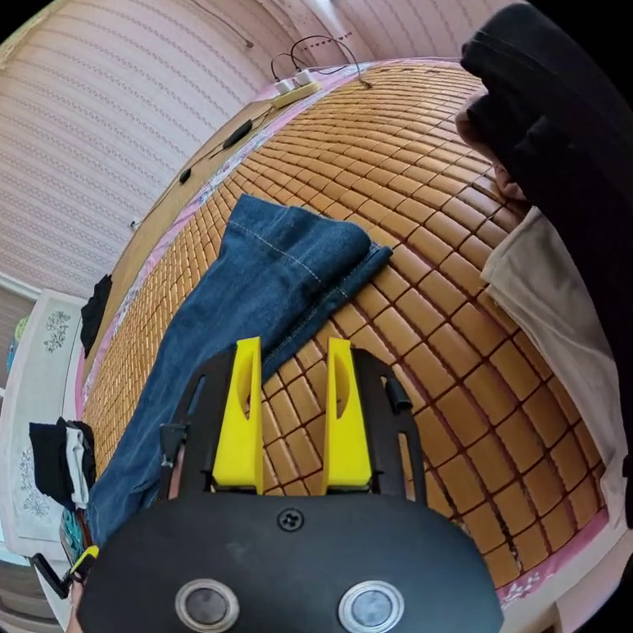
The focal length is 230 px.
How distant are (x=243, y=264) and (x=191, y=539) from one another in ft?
0.82

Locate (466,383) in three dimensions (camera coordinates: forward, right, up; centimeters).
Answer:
(11.9, 9.1, -3.7)

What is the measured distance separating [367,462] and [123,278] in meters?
1.18

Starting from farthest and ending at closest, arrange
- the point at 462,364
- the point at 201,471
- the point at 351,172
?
the point at 351,172 > the point at 462,364 > the point at 201,471

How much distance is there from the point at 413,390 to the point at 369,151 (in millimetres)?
270

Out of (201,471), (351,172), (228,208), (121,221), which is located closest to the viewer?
(201,471)

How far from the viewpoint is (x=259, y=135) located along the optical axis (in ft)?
1.67

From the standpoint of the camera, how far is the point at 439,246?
0.16 m

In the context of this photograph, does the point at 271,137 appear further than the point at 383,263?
Yes

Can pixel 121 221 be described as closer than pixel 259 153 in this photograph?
No

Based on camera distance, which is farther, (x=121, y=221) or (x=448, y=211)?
(x=121, y=221)

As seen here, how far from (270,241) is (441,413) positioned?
213mm

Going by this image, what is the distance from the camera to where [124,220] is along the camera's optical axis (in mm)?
1070

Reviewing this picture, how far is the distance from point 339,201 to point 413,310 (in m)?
0.15

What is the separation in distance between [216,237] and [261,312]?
0.765 feet

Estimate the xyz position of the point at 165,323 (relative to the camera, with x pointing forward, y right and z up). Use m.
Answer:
(0.353, -0.265, -0.006)

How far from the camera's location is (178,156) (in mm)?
1008

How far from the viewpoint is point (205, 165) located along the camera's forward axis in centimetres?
68.8

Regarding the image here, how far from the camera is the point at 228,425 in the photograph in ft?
0.22

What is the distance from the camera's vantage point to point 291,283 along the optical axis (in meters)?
0.20

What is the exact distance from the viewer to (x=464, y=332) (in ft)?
0.43

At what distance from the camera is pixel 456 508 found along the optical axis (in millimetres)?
90

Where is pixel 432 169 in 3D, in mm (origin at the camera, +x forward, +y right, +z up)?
(187, 115, 145)
